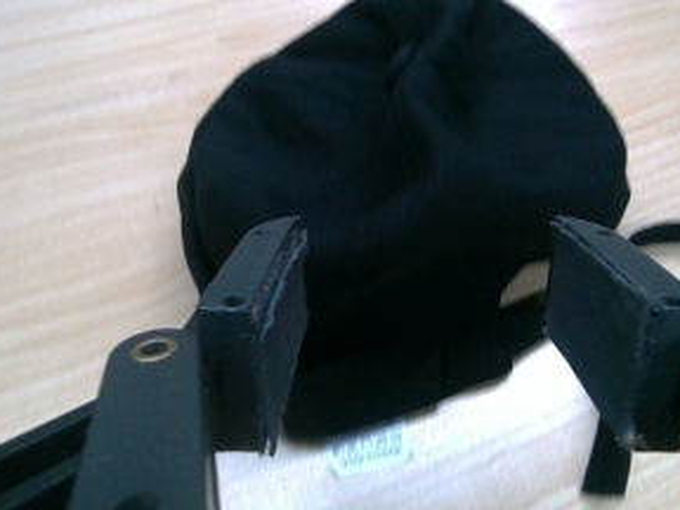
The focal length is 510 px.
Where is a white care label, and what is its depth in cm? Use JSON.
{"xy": [364, 452], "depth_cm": 18.0}
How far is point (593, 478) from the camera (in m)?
0.17
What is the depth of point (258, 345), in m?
0.07
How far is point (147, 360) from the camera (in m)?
0.07
